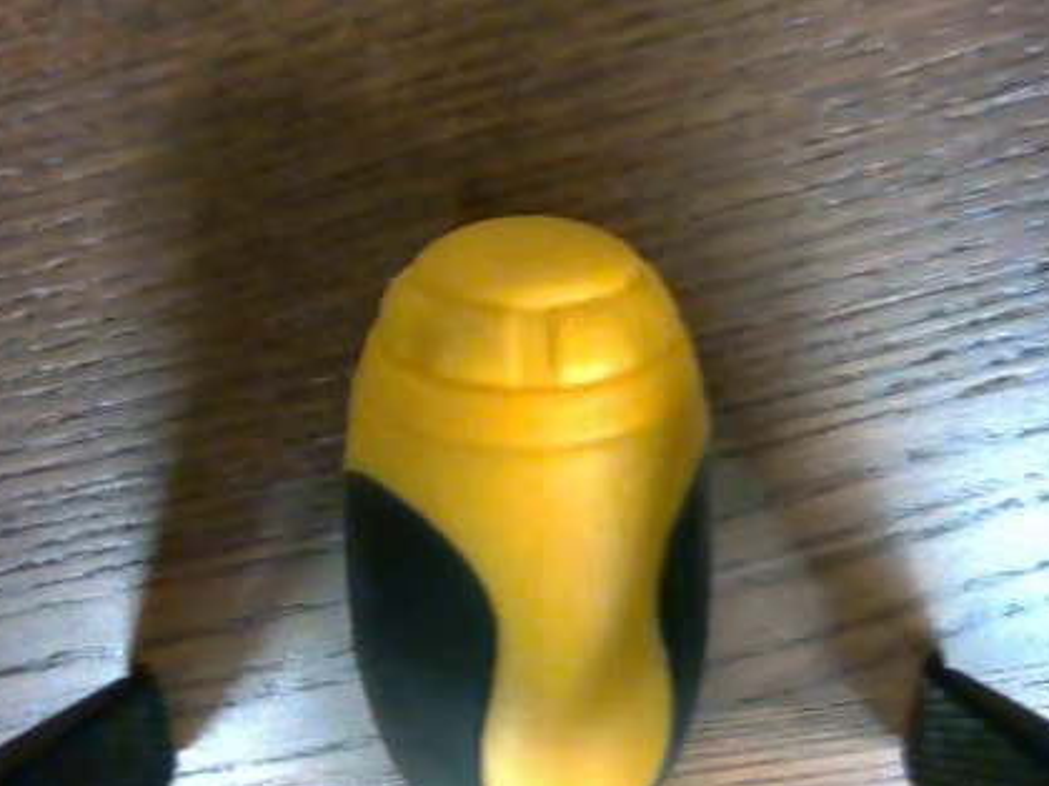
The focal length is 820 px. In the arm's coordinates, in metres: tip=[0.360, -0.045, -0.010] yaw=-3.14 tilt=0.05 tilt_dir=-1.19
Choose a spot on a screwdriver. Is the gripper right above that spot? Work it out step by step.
Screwdriver: at (529, 419)
Spot straight below the gripper: (536, 704)
Offset right in the picture: about 0.000 m
Offset up in the picture: about 0.049 m
Picture right, in the arm's axes = (cos(yaw), sin(yaw)) = (cos(-3.14), sin(-3.14)) = (-1.000, -0.002)
Picture up, in the arm's axes = (-sin(yaw), cos(yaw)) = (0.002, -1.000)
Move = offset right * picture right + offset up * picture up = 0.000 * (-1.000, -0.002) + 0.049 * (0.002, -1.000) = (0.000, -0.049) m
Target = tip + move = (0.360, -0.045) + (0.000, -0.049) = (0.360, -0.094) m
Length of the move = sqrt(0.000^2 + (-0.049)^2) = 0.049 m
Lined up (within 0.02 m)? 0.049 >= 0.02, so no
